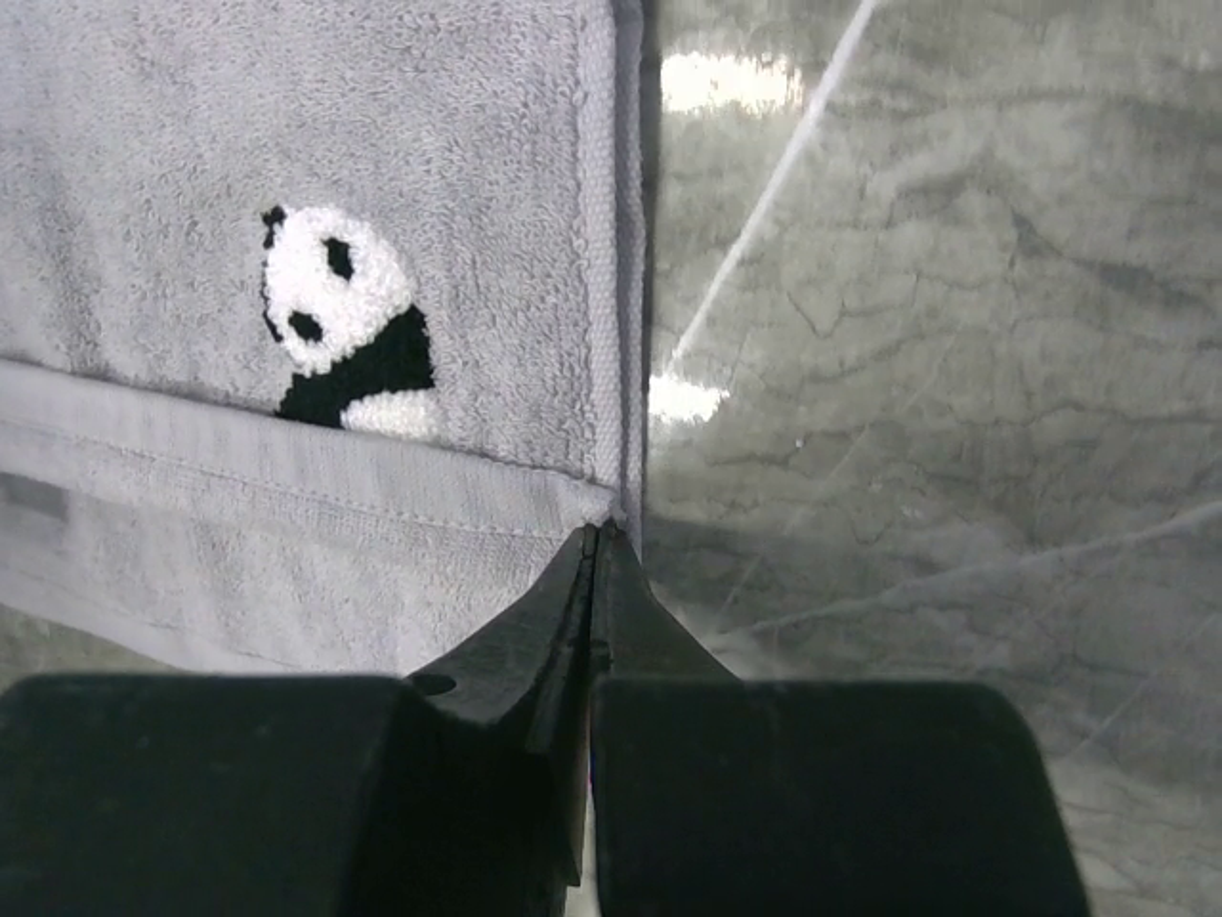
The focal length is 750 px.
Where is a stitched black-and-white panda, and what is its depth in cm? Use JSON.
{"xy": [340, 314], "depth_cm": 16.2}
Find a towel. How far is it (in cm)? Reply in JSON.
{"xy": [325, 247], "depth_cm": 15.8}
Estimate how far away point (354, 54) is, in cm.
14.0
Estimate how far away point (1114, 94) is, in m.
0.10
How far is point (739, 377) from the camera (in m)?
0.13
